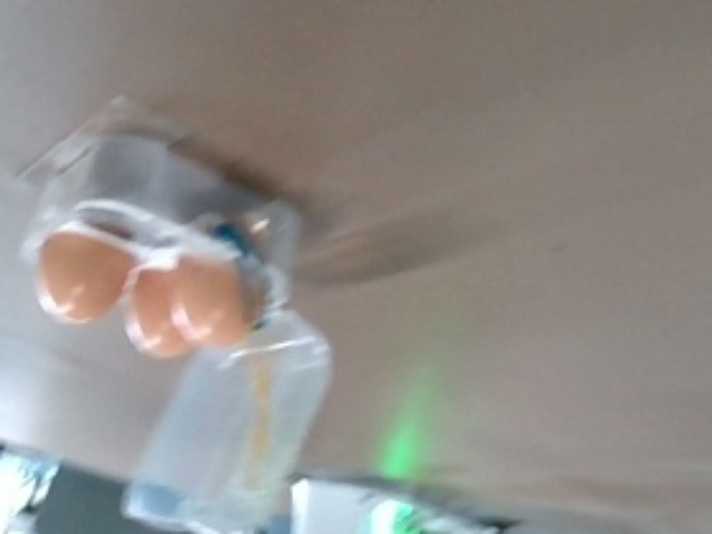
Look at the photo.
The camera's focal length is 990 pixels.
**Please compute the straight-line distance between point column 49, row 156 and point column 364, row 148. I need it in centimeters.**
15.4

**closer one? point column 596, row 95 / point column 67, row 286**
point column 596, row 95

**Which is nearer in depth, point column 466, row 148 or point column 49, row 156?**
point column 466, row 148

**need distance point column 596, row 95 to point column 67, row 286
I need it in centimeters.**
22.7

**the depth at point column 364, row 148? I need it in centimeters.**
35.6

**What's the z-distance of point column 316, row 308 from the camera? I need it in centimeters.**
54.0

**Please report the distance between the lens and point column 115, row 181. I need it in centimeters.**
38.6

